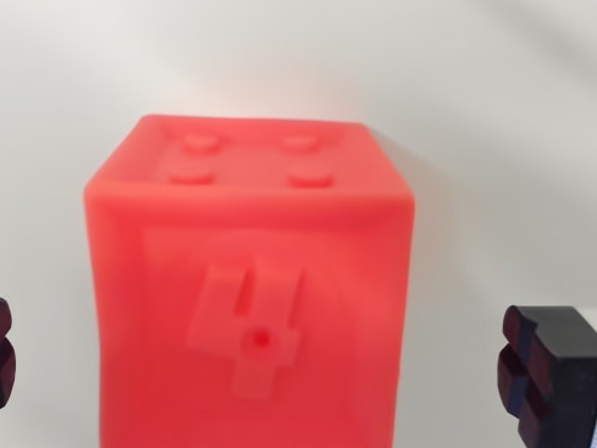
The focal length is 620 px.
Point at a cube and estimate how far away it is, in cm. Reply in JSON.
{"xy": [250, 239], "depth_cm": 10.5}
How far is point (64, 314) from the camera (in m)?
0.16
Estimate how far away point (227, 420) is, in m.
0.11
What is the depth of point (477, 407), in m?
0.17
